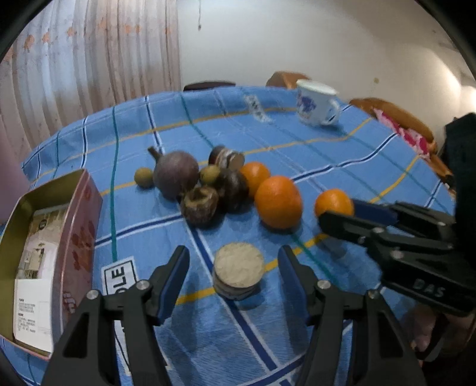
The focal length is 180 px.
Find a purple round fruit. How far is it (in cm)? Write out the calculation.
Pixel: (175, 175)
Endpoints: (152, 176), (199, 168)
Span in pixels = sqrt((199 - 152)^2 + (176 - 168)^2) = 48 px
Actual span ≈ 4.8 cm
Distance from the camera = focal length * actual span / span in pixels = 180 * 4.8 / 48 = 18.0 cm
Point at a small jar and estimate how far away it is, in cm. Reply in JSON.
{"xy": [228, 157], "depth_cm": 19.4}
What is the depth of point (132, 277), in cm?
12.2
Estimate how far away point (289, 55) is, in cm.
170.1
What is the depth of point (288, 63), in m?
1.79
